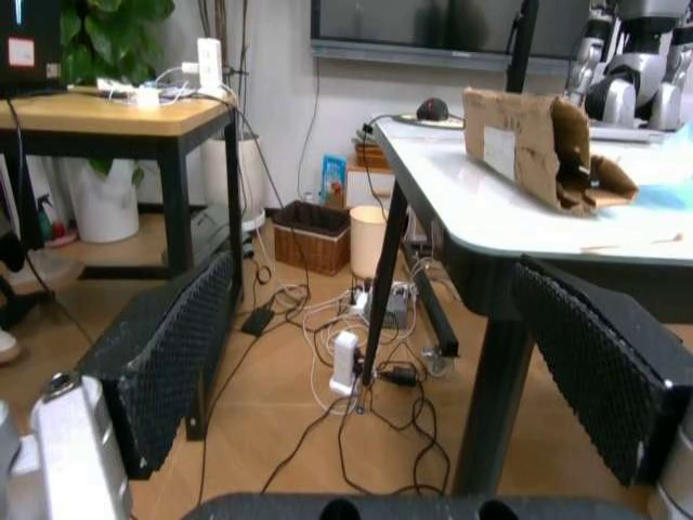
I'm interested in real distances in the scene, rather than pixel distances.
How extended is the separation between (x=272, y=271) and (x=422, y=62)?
4.733ft

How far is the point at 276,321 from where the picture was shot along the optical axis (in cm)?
165.1

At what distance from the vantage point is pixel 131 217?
2293 mm

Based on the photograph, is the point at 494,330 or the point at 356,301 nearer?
the point at 494,330

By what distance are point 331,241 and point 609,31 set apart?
134.1 centimetres

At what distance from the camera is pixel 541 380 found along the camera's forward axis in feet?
4.77

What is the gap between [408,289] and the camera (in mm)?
1873

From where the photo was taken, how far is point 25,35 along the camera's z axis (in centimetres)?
101.4

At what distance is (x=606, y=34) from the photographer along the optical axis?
43.73 inches

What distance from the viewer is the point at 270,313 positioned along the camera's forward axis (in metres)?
1.66

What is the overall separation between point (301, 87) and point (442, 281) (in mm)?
1414

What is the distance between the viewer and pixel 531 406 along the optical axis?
4.362 ft

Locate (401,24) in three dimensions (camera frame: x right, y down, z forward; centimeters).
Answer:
(36.4, -117.0, 228.1)

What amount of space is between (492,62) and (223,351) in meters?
2.18

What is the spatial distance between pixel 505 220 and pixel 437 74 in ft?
8.09

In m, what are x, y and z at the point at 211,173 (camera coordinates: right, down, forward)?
(-0.846, -0.422, 2.206)

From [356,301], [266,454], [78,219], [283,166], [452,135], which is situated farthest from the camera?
[283,166]

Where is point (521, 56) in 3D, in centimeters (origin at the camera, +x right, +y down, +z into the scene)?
(89.0, -78.2, 176.2)

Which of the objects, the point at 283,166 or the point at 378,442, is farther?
the point at 283,166

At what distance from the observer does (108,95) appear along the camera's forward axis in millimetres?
1127

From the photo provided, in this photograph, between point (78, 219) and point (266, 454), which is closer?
point (266, 454)

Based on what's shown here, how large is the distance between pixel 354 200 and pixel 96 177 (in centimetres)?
158.8

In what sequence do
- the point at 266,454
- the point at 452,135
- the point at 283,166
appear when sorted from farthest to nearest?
the point at 283,166
the point at 266,454
the point at 452,135
